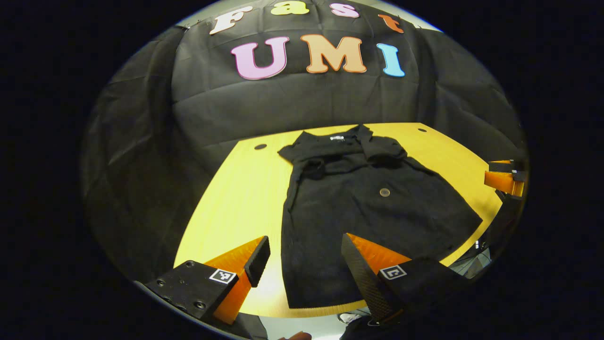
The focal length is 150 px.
Q: So how far away from us is point <363, 261> in this picture (cm)?
A: 7.9 centimeters.
Q: So how far away from us is point <313, 233> in this picture (cm)?
A: 22.2 centimeters.
Q: So how far away from us is point <321, 243> in this picture (cm)?
A: 20.2 centimeters.
Q: So how far away from us is point <406, 82> in this picture (cm)?
A: 56.0 centimeters.
Q: So how far away from us is point <343, 187> in this picture (cm)?
A: 29.8 centimeters.
Q: So how far away from us is point <194, 179> in this picture (cm)?
A: 73.3 centimeters.
